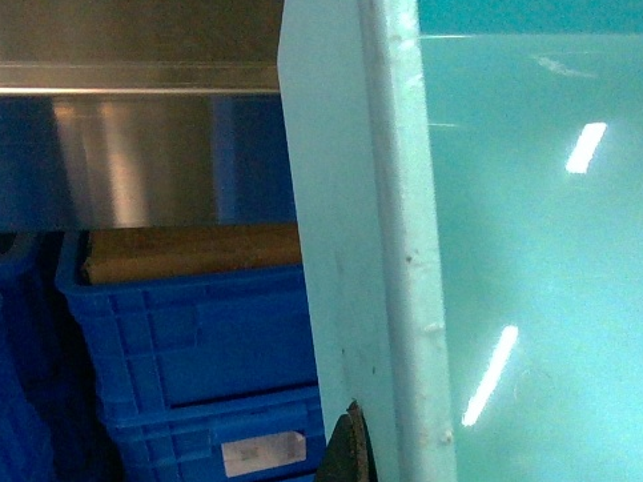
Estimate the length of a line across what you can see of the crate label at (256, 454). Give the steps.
Physical size ≈ 9.2 cm
Opposite edges: (224, 461), (305, 444)
Size in the image = √((305 − 224)² + (461 − 444)²) = 83 px
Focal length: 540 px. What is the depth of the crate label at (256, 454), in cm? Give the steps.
Distance from the camera = focal length × physical size ÷ size in the image = 540 × 9.2 ÷ 83 = 59.9 cm
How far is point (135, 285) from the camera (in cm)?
45.5
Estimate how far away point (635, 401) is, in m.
0.17
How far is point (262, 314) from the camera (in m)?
0.48
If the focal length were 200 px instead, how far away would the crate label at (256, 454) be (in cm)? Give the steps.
Distance from the camera = focal length × physical size ÷ size in the image = 200 × 9.2 ÷ 83 = 22.2 cm
